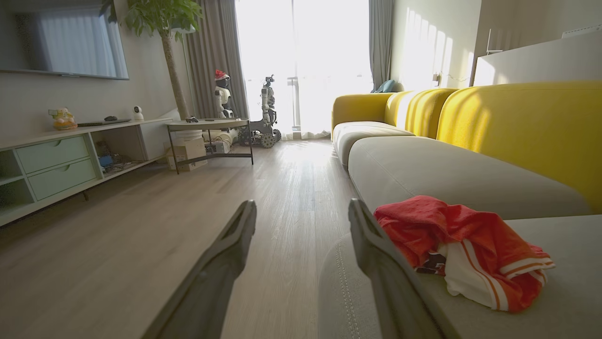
1. If you measured from the camera, would the point at (180, 163) or the point at (433, 106) be closer? Answer in a sentence.
Weighing the point at (180, 163) against the point at (433, 106) for camera distance, the nearer is the point at (433, 106).
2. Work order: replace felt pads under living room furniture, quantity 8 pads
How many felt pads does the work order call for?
8 pads
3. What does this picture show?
It shows a living room seen past two dark gripper fingers, with a yellow and grey sofa on the right, a crumpled garment on it, a cabinet on the left and a bright window at the far end.
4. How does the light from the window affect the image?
The window is overexposed to almost pure white, and its light leaves a bright glare on the floor.
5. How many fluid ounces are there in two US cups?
Two US cups make 16 US fluid ounces.
6. Distance of the sideboard at pixel (56, 160) from the lens? A rough figure will do. Answer in a sentence.
The sideboard at pixel (56, 160) is at a depth of 1.3m.
7. which is deeper the potted tree at pixel (165, 28) or the low table at pixel (209, 125)
Answer in a sentence.
When the potted tree at pixel (165, 28) and the low table at pixel (209, 125) are compared by camera distance, the farther is the potted tree.
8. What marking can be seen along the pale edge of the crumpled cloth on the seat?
It has red stripes running along the white part.
